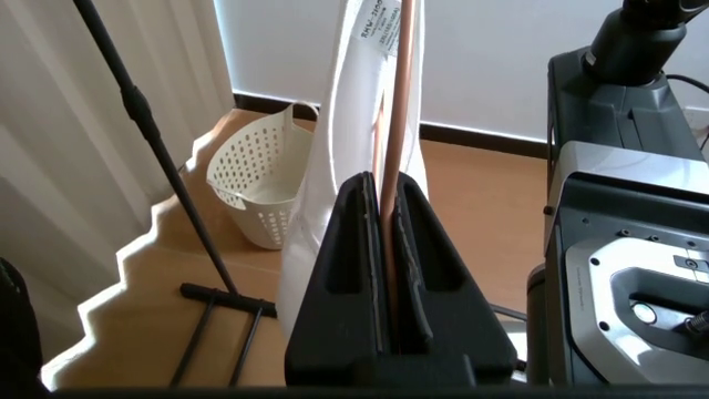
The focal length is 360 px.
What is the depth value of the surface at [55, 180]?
0.93 m

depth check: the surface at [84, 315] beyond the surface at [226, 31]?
No

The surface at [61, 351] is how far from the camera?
1.06 m

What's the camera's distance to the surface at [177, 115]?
1.35 m

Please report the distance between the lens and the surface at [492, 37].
1.23 m

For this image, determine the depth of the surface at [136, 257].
1.30 m

